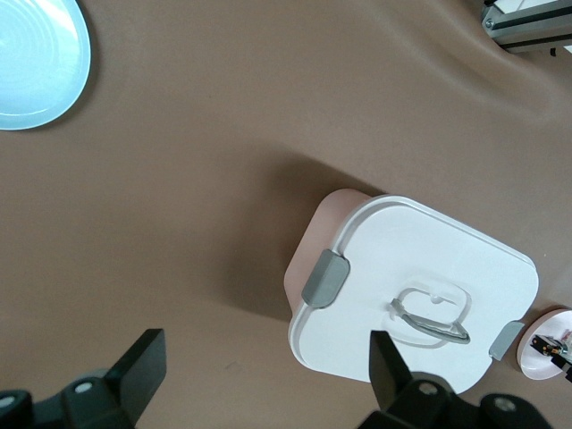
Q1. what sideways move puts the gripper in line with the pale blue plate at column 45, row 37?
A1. 0.250 metres left

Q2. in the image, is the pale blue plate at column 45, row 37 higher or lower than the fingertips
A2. higher

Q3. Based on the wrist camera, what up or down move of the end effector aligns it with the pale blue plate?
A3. 0.236 metres up

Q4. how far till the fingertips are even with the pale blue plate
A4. 0.224 metres

